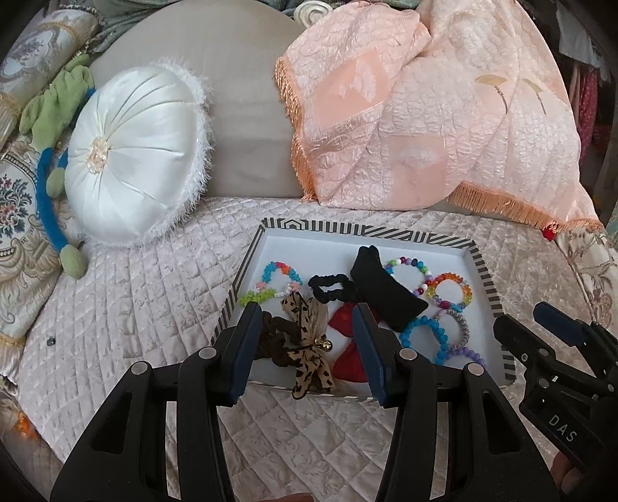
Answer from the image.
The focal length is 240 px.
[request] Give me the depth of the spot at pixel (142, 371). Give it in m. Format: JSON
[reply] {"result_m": 0.061}
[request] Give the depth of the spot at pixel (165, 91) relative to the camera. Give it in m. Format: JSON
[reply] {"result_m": 0.279}
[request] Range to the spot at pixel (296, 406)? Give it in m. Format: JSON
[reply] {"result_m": 0.197}
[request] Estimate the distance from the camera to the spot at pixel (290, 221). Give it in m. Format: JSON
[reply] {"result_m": 0.342}
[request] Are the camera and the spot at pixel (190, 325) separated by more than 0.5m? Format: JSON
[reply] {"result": false}
